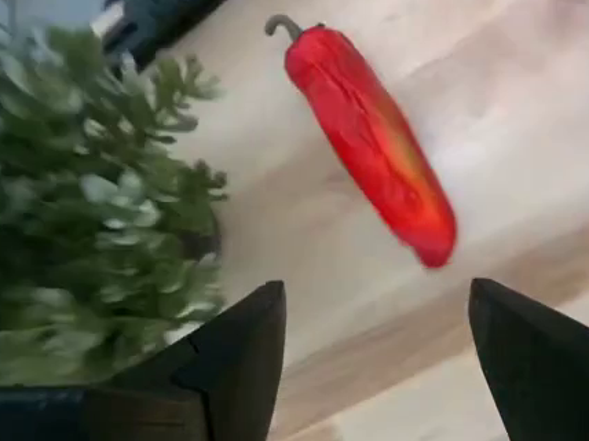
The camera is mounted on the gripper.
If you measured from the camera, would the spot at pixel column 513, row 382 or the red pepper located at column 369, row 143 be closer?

spot at pixel column 513, row 382

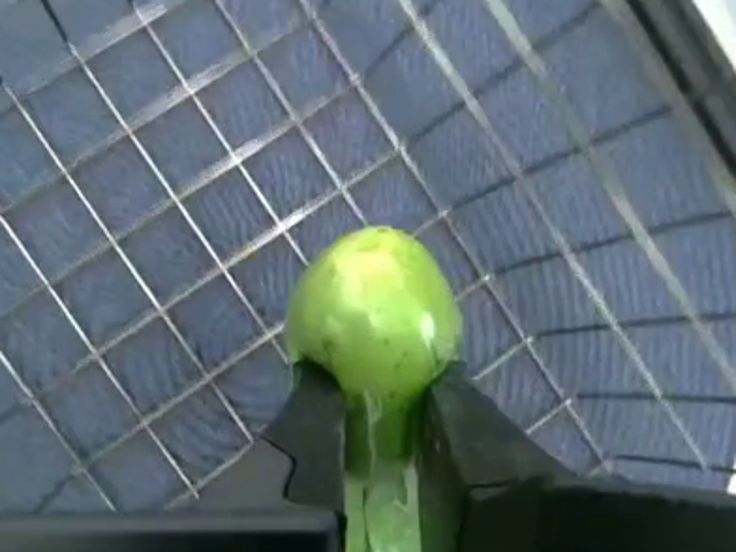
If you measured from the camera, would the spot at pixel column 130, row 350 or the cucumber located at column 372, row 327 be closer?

cucumber located at column 372, row 327

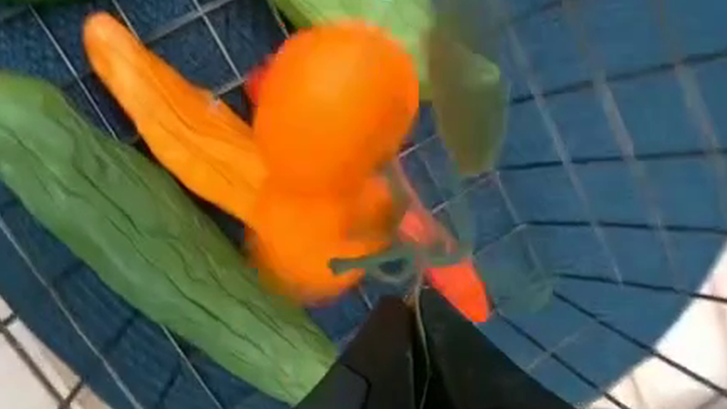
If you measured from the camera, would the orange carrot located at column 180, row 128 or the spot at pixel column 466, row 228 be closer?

orange carrot located at column 180, row 128

